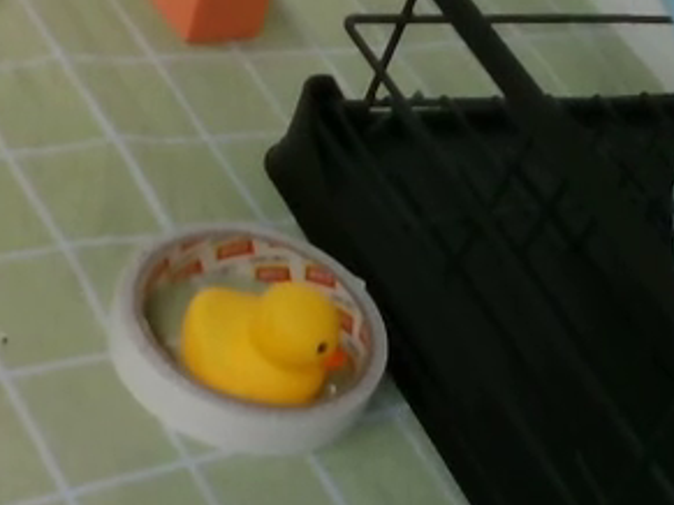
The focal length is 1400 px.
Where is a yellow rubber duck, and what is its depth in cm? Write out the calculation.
Pixel: (262, 348)
Opposite edges: (181, 344), (339, 344)
Apparent size = 339 − 181 = 158 px
Physical size ≈ 5.2 cm
Distance from the camera = focal length × physical size ÷ apparent size = 1400 × 5.2 ÷ 158 = 46.1 cm
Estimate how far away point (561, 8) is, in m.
0.728
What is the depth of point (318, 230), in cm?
53.7
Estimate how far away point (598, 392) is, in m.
0.511
